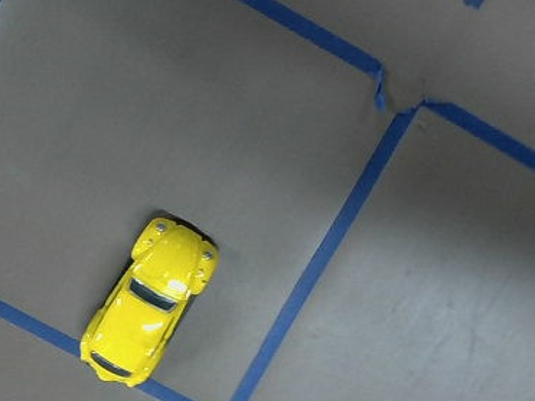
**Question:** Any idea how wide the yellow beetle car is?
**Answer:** 3.9 cm

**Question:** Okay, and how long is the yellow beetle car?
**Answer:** 9.9 cm

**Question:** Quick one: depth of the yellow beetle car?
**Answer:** 36.5 cm

